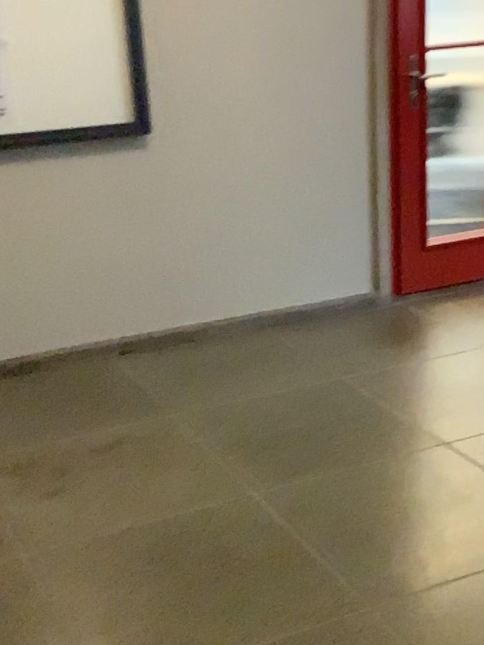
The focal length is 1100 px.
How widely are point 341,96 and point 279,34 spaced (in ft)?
1.27

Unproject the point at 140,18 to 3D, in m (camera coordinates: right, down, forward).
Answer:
(-0.38, -1.14, 4.15)

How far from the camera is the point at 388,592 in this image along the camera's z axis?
2697mm

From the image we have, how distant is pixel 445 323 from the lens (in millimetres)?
4607

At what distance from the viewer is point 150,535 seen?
3.04 metres

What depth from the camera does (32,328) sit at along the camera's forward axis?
4322 mm

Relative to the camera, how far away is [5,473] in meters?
3.45

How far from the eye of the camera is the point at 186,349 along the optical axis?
443 cm

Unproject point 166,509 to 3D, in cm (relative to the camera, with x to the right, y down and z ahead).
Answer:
(-22, 54, 318)

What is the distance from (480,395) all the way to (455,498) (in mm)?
774

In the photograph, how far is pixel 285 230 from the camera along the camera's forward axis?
4647 mm

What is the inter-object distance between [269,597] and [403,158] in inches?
101

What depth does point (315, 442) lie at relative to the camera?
355cm

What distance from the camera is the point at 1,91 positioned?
4.03 m

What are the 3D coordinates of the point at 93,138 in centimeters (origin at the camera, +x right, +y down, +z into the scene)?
(-56, -70, 420)
